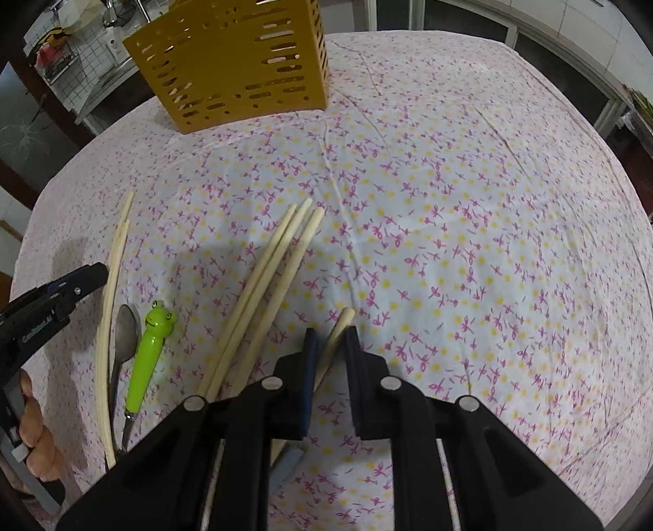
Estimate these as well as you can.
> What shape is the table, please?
The table looks round.
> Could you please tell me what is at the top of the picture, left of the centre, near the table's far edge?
It is a mustard-yellow plastic basket with slots in its sides.
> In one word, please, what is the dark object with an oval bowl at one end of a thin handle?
Spoon
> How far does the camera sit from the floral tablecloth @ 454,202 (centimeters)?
14.1 cm.
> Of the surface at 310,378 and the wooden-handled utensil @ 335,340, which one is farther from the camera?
The wooden-handled utensil @ 335,340.
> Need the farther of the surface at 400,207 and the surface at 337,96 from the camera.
The surface at 337,96.
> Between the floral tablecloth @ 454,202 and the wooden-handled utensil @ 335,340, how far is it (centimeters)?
10.7 cm.
